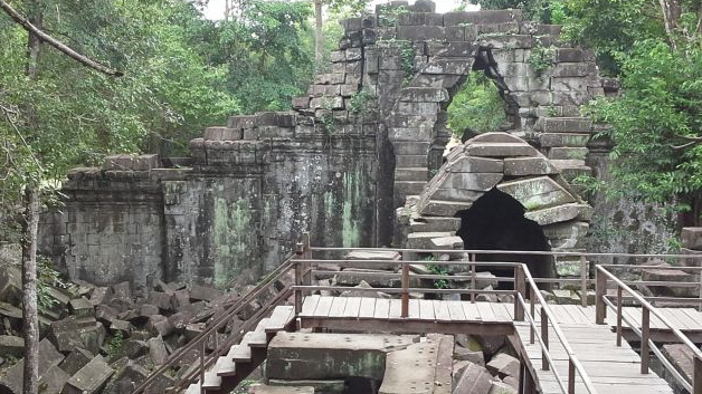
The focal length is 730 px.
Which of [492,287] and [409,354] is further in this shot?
[492,287]

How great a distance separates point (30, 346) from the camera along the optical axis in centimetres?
1032

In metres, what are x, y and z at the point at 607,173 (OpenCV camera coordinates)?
(5.12, -0.47, 14.60)

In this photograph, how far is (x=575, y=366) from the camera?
18.0ft

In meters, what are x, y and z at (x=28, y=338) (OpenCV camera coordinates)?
(-4.52, 1.99, 10.24)

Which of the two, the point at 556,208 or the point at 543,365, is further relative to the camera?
the point at 556,208

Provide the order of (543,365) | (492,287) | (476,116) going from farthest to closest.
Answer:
(476,116), (492,287), (543,365)

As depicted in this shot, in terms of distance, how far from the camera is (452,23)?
16.3 m

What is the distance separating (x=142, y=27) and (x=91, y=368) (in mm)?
5858

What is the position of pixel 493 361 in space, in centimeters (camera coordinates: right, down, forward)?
(168, 193, 866)

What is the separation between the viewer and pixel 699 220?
12.8 metres

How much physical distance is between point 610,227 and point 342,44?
283 inches

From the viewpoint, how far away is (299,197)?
16.6m

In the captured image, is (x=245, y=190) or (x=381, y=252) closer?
(x=381, y=252)

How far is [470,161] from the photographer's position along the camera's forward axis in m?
11.1

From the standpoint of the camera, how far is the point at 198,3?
23.9m

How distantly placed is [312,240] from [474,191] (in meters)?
6.12

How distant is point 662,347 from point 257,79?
696 inches

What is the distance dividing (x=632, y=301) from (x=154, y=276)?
10818mm

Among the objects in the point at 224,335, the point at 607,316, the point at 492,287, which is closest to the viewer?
the point at 607,316

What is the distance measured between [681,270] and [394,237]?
22.7 ft

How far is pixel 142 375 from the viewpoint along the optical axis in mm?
12008

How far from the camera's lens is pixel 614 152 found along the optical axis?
1318cm
